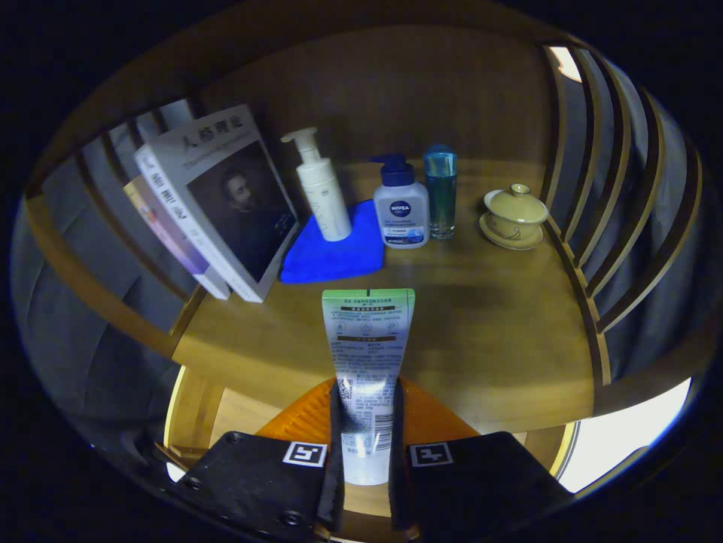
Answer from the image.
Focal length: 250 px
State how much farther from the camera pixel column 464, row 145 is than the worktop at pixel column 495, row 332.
Taking the worktop at pixel column 495, row 332 as the reference, pixel column 464, row 145 is farther away by 0.061 metres.
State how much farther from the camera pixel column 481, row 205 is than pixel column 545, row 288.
Taking pixel column 545, row 288 as the reference, pixel column 481, row 205 is farther away by 0.112 metres.
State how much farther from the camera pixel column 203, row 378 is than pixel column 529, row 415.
Taking pixel column 529, row 415 as the reference, pixel column 203, row 378 is farther away by 0.104 metres.
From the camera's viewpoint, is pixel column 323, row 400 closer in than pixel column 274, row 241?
Yes.
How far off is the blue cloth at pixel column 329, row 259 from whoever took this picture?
In this image, the depth of the blue cloth at pixel column 329, row 259 is roughly 0.313 metres.
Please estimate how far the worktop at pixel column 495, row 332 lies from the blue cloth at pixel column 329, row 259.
The 3D distance between the worktop at pixel column 495, row 332 and the blue cloth at pixel column 329, row 259 comes to 0.218 metres.
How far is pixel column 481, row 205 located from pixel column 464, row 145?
As the crow flies, pixel column 481, row 205 to pixel column 464, row 145 is 0.114 metres.
